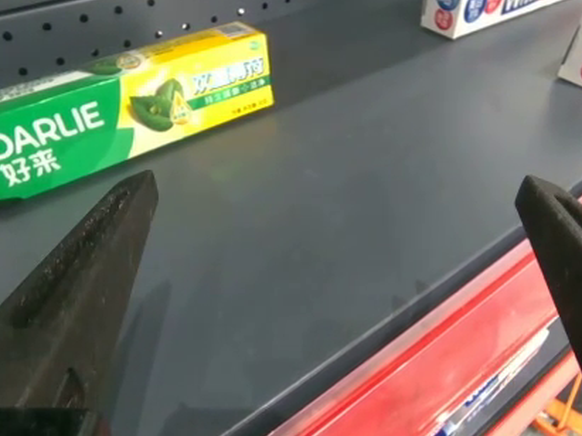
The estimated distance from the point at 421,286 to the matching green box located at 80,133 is 17 centimetres.
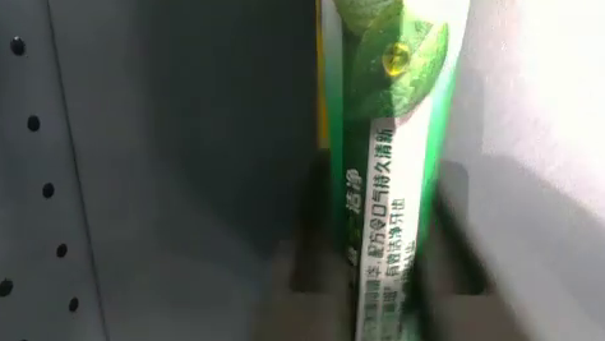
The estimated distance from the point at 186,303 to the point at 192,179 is 5 centimetres.
